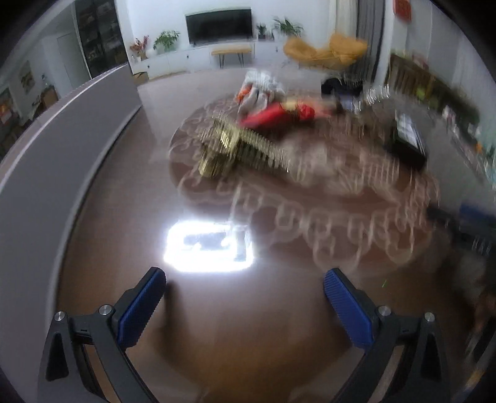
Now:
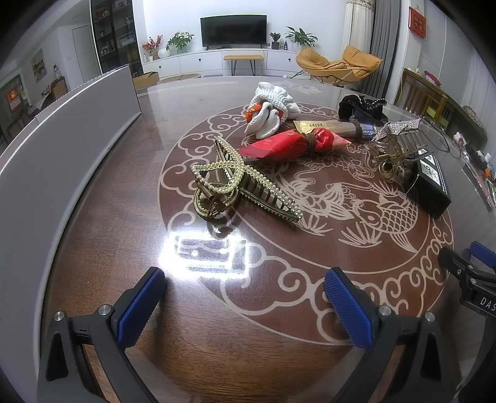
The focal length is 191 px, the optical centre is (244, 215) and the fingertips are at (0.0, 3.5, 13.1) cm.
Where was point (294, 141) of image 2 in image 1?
[280, 116]
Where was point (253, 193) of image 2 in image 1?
[247, 156]
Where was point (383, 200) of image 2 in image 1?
[363, 159]
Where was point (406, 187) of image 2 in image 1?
[385, 150]
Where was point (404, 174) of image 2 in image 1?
[382, 139]
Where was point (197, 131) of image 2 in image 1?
[195, 116]
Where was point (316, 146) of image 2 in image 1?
[300, 119]
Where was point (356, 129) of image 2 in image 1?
[336, 105]
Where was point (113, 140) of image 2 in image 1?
[117, 132]
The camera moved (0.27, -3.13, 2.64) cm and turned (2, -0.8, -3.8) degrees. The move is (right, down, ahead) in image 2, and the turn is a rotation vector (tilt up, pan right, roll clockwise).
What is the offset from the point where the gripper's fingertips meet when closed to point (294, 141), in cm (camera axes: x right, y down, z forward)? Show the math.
Same point in image 1: (280, 116)
Lens distortion: too large to triangulate
Depth ≈ 16.7 cm
Right of the camera ≈ 4.7 cm
Down from the camera ≈ -7.0 cm
From the fingertips = (right, down, depth) − fingertips = (4.7, -7.0, 16.7) − (0.0, 3.5, 13.1) = (4.7, -10.5, 3.6) cm
Between the fingers? no
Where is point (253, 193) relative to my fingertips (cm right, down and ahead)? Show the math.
Same point in image 1: (247, 156)
Lens distortion: too large to triangulate
Depth ≈ 14.4 cm
Right of the camera = (x − centre x) × depth ÷ focal length = (253 − 244) × 14.4 ÷ 191 = 0.7 cm
Down from the camera = (y − centre y) × depth ÷ focal length = (193 − 215) × 14.4 ÷ 191 = -1.7 cm
From the fingertips = (right, down, depth) − fingertips = (0.7, -1.7, 14.4) − (0.0, 3.5, 13.1) = (0.7, -5.2, 1.3) cm
Between the fingers? no
